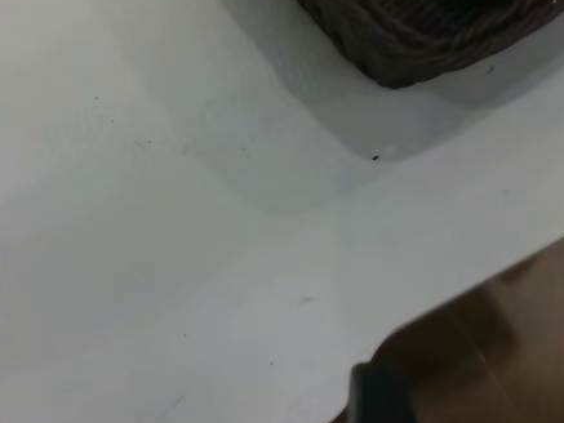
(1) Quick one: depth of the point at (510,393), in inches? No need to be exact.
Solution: 48 inches
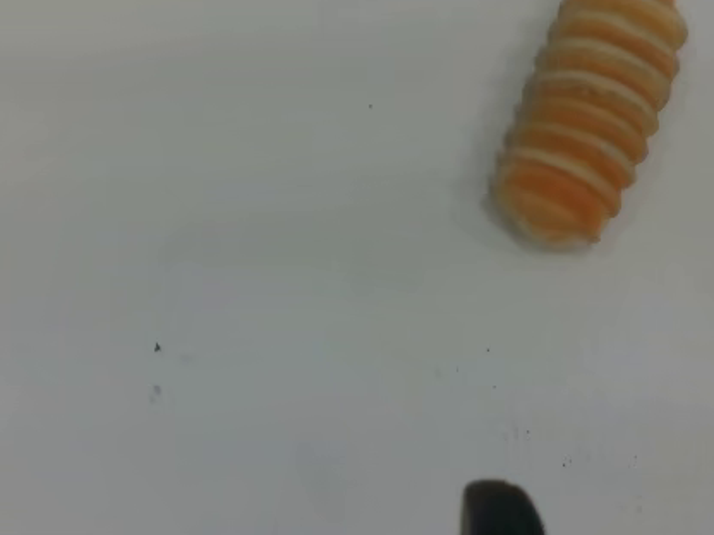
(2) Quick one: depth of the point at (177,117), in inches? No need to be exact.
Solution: 21 inches
